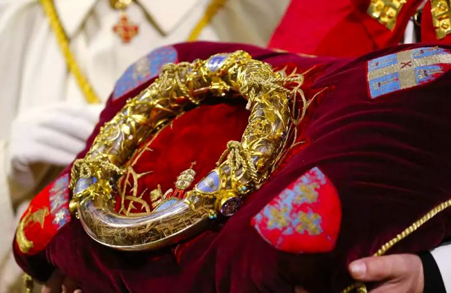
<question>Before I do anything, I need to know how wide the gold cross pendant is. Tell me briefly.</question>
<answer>About 0.03 m.</answer>
